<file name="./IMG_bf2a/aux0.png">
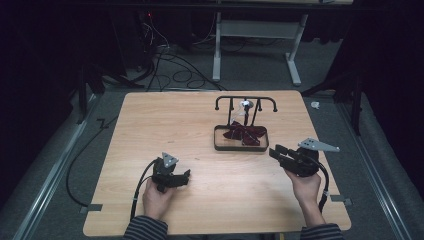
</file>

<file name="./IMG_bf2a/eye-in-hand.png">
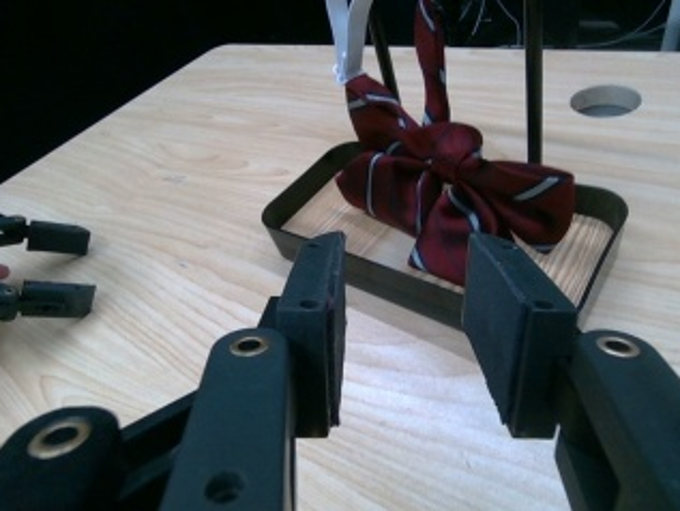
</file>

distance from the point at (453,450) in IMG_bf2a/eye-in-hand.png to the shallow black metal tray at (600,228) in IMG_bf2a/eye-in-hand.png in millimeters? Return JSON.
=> {"value_mm": 143}
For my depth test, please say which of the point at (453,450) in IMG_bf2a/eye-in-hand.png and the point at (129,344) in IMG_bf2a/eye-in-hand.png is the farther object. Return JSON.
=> {"value": "point at (129,344) in IMG_bf2a/eye-in-hand.png"}
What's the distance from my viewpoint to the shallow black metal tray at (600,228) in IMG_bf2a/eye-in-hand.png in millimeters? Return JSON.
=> {"value_mm": 244}
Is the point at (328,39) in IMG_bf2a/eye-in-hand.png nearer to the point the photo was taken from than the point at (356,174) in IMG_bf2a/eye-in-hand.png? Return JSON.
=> {"value": false}
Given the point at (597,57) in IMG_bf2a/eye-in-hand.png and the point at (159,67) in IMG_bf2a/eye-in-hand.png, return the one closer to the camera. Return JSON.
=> {"value": "point at (597,57) in IMG_bf2a/eye-in-hand.png"}
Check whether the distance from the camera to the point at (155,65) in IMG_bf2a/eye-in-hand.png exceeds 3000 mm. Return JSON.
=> {"value": false}
